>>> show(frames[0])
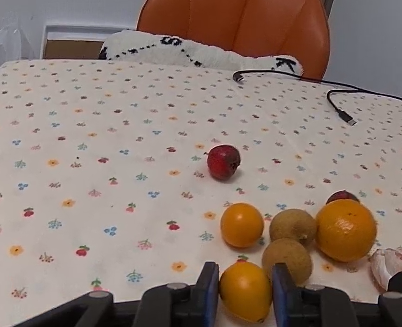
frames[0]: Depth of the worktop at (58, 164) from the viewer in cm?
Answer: 24.2 cm.
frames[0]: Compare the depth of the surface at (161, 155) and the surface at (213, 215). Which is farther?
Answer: The surface at (161, 155).
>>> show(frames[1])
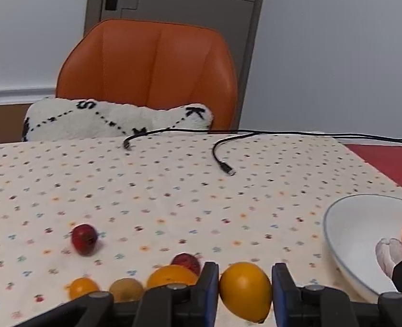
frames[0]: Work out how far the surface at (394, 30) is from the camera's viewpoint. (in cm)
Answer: 123.3 cm.
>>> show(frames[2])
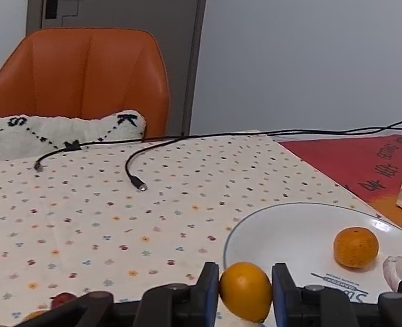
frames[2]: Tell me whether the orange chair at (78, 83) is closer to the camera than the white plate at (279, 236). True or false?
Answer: False.
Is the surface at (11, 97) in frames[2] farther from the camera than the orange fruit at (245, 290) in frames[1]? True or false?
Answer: True.
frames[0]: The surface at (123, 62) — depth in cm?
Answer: 45.4 cm.
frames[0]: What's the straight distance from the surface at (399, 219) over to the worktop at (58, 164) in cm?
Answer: 26.6 cm.
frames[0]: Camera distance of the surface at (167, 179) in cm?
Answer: 24.9 cm.
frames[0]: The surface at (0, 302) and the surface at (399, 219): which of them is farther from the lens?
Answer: The surface at (399, 219).
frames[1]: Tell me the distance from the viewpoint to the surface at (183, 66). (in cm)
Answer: 93.2 cm.
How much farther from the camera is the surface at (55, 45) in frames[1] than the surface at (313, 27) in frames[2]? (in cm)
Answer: 38.9 cm.
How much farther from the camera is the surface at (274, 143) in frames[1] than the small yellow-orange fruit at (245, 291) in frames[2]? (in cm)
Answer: 47.2 cm.
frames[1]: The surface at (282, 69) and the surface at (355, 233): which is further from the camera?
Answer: The surface at (282, 69).
